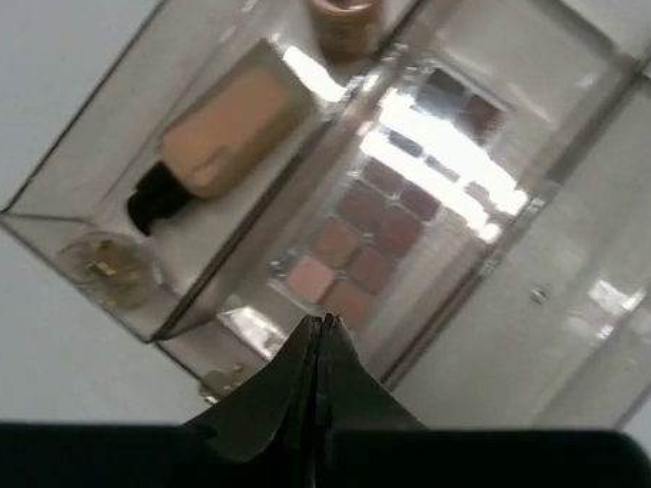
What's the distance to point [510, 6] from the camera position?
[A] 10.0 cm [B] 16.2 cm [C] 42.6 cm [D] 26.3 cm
[D]
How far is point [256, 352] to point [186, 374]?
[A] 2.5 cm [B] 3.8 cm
[B]
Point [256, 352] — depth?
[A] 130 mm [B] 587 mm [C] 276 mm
[C]
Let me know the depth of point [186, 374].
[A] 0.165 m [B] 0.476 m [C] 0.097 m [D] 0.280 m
[D]
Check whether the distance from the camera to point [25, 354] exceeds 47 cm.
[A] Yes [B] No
[B]
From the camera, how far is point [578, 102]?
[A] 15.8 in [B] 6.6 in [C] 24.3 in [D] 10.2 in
[D]
